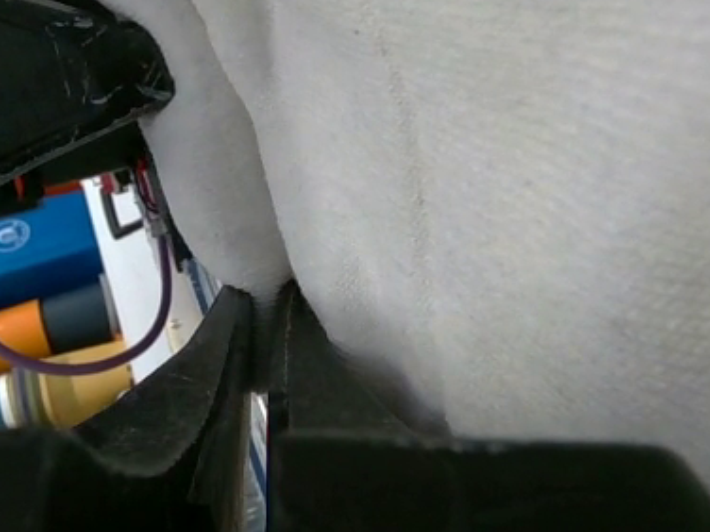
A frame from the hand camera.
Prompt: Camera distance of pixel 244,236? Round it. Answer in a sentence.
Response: Pixel 244,236 is at a depth of 0.13 m.

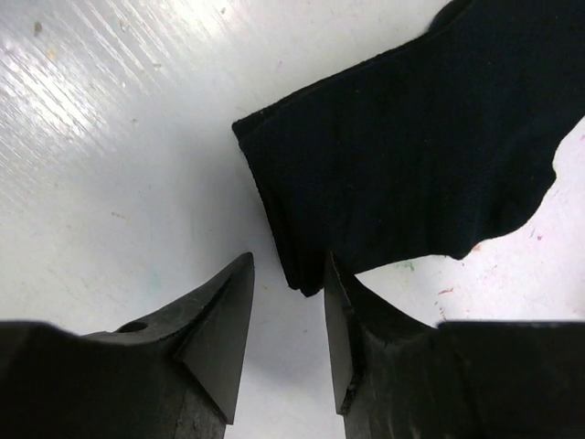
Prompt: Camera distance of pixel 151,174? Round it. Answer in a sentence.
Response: Pixel 151,174 is at a depth of 0.13 m.

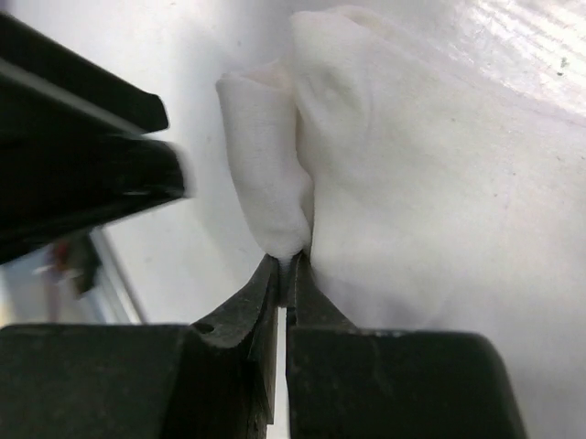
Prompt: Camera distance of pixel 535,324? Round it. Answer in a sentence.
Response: Pixel 535,324 is at a depth of 0.10 m.

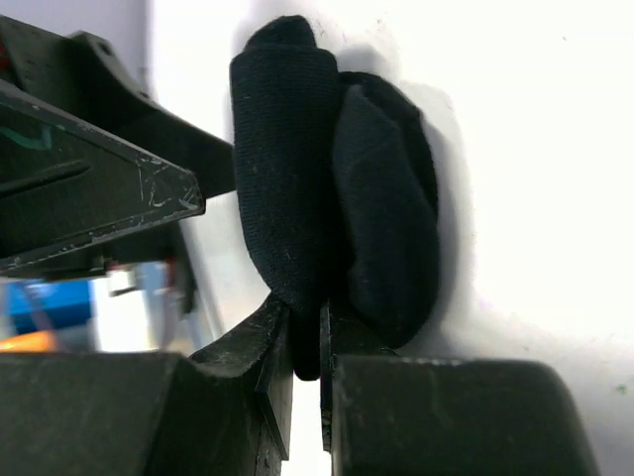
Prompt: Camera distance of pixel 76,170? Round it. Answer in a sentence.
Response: Pixel 76,170 is at a depth of 0.12 m.

